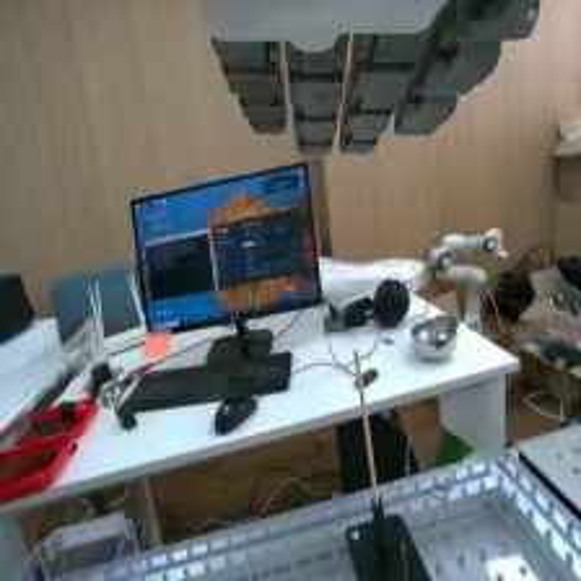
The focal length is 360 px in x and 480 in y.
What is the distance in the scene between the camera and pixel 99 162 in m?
2.615

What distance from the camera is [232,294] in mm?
1087

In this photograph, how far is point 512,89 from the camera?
2.808 m

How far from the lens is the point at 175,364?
112.7 centimetres

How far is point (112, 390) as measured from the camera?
1.026 meters

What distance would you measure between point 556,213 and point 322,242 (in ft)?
6.728

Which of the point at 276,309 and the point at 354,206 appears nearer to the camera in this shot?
the point at 276,309

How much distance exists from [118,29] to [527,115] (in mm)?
3187

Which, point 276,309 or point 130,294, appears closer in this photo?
point 276,309

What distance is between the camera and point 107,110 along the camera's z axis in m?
2.579

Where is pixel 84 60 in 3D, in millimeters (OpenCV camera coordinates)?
(-1503, -1231, 2519)

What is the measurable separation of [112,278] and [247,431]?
210.4 centimetres

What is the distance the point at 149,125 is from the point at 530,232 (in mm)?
3170

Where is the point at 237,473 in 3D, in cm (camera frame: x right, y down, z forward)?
(-30.3, 73.8, 188.5)

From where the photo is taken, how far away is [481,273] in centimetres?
255.4

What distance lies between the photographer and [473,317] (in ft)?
8.560

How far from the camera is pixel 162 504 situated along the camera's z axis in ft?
5.846

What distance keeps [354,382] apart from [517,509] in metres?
0.456

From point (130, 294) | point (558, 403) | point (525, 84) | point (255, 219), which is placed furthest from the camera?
point (525, 84)

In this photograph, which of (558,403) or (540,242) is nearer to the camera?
(558,403)

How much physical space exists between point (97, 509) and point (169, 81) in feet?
7.232

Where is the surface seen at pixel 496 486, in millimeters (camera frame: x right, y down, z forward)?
(252, 185, 439)

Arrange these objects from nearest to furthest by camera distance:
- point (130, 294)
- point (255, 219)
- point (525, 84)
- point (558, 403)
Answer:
point (255, 219) < point (558, 403) < point (130, 294) < point (525, 84)
